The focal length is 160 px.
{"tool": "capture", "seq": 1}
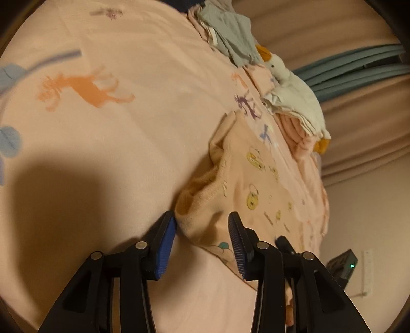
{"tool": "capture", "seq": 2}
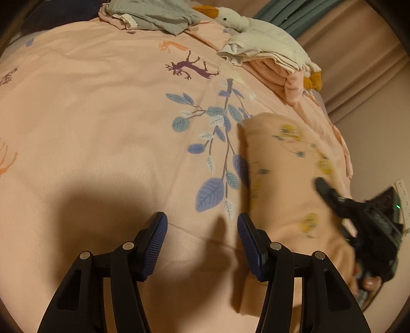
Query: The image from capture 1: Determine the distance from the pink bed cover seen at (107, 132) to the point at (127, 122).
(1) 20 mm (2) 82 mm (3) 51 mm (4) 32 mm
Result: 1
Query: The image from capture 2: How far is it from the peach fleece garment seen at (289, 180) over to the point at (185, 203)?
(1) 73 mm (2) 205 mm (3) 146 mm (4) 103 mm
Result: 4
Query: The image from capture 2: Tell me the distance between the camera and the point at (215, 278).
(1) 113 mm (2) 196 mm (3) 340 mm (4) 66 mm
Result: 1
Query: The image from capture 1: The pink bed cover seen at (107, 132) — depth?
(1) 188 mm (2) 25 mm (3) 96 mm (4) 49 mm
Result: 3
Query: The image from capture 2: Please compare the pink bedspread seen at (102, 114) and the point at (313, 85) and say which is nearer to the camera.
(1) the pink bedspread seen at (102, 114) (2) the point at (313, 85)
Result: 1
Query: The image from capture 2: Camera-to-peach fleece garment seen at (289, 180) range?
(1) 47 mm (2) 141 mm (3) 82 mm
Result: 2
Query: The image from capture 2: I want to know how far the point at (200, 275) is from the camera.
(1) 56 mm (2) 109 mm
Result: 2
